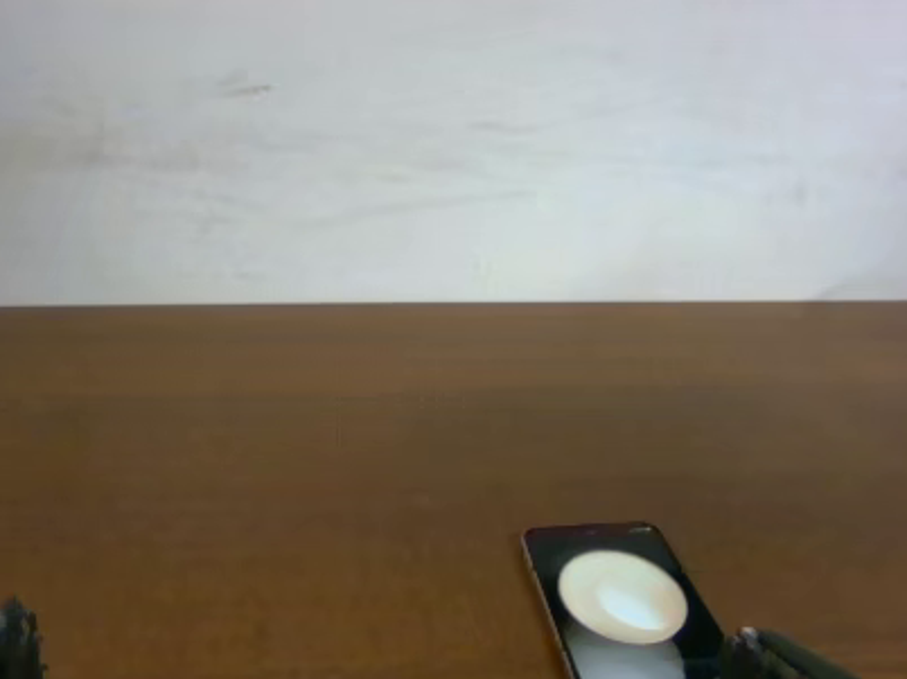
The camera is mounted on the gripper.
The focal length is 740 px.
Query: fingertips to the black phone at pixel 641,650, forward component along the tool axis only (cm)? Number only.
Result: 15.5
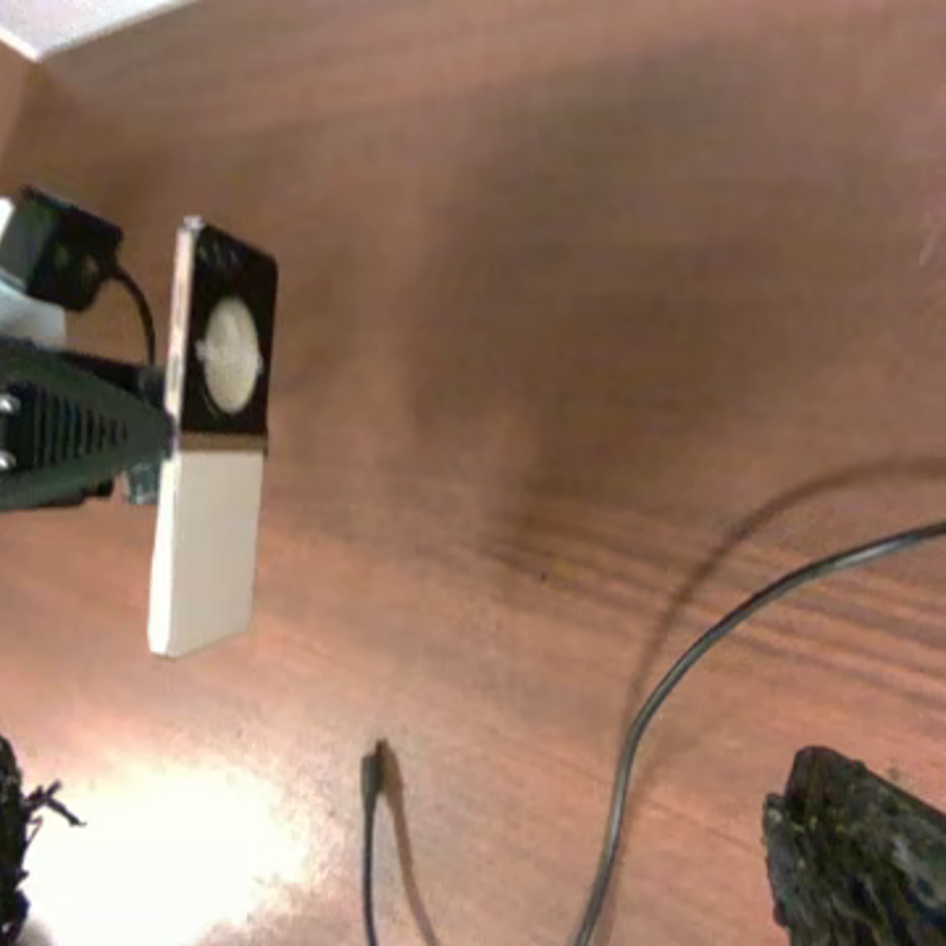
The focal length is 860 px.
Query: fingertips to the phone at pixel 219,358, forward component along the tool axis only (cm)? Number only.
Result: 24.7
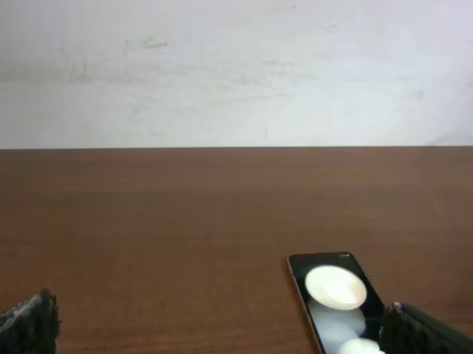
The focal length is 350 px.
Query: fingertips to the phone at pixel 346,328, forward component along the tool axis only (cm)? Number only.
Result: 14.0
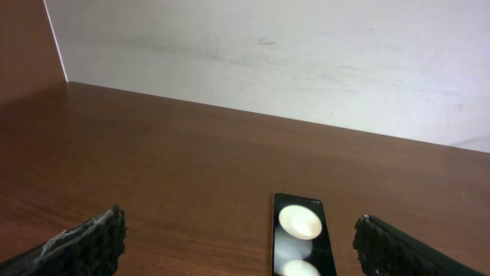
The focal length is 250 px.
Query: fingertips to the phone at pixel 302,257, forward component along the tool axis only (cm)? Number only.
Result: 11.9
